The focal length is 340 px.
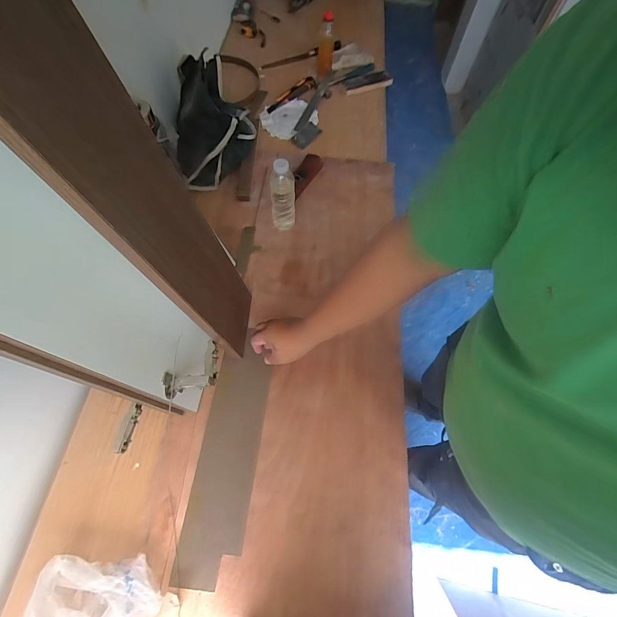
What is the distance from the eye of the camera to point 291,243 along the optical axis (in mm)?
834

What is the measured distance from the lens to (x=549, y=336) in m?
0.213

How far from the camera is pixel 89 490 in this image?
60.3 cm

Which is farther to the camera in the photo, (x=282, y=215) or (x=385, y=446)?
(x=282, y=215)

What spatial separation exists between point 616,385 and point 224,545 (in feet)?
1.959

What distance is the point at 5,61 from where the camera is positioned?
24.5cm

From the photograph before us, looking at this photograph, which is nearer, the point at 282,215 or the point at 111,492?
the point at 111,492

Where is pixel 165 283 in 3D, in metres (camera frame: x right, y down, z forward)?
(-0.186, -0.034, 0.440)

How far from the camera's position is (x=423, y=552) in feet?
3.658

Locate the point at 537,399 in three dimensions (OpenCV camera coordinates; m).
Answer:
(0.168, 0.067, 0.251)

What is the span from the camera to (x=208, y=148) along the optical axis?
2.985ft

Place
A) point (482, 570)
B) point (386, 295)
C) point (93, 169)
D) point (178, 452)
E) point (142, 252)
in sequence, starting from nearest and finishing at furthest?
1. point (93, 169)
2. point (142, 252)
3. point (386, 295)
4. point (178, 452)
5. point (482, 570)

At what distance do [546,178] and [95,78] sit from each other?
391 millimetres

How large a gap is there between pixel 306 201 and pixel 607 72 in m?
0.753

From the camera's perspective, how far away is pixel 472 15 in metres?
1.706

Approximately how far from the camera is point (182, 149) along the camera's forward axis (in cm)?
95.5

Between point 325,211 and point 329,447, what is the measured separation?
564 mm

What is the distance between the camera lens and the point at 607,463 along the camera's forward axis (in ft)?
0.698

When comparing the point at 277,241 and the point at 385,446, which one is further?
the point at 277,241

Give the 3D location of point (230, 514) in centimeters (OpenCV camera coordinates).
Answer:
(-13.4, 35.0, 58.4)

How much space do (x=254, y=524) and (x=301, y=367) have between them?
28.2 cm

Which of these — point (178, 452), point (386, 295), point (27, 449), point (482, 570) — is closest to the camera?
point (386, 295)

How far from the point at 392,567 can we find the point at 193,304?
0.532m
